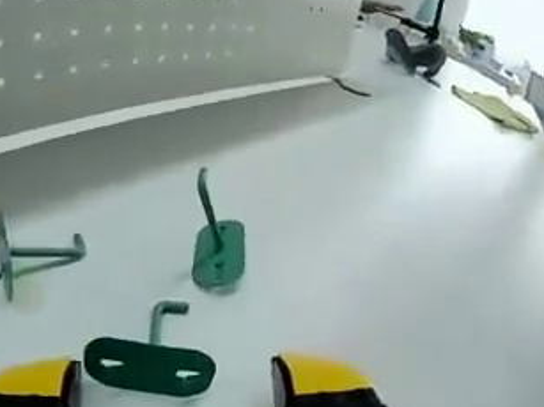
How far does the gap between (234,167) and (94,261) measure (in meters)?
0.13

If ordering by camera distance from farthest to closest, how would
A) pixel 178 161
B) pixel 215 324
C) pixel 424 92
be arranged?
pixel 424 92 → pixel 178 161 → pixel 215 324

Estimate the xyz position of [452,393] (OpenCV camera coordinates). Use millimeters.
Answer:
(95, 90, 152)

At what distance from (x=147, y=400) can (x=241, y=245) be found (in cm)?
9.0

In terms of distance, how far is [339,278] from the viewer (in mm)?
196

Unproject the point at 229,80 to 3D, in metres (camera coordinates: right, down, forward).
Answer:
(-0.038, -0.119, 0.348)

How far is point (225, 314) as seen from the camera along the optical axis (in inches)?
6.20

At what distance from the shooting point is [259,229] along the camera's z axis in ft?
0.69

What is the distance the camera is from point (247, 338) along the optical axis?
0.15 metres

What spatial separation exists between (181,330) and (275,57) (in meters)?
0.33

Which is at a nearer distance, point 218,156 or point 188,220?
point 188,220

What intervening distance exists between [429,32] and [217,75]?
6.569 ft

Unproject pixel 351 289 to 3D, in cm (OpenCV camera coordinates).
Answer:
(4.4, 4.5, 19.3)

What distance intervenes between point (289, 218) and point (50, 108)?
17.4 centimetres

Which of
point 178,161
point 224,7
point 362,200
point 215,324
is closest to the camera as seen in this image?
point 215,324

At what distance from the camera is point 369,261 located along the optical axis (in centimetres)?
21.5

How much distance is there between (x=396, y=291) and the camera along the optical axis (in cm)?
20.0

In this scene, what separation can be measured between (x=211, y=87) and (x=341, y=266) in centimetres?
21.4

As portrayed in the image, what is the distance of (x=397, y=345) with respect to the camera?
0.17 metres

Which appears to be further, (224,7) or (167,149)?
(224,7)

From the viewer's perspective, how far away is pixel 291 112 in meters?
0.37

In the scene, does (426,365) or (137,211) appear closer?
(426,365)

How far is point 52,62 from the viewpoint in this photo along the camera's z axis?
0.644ft
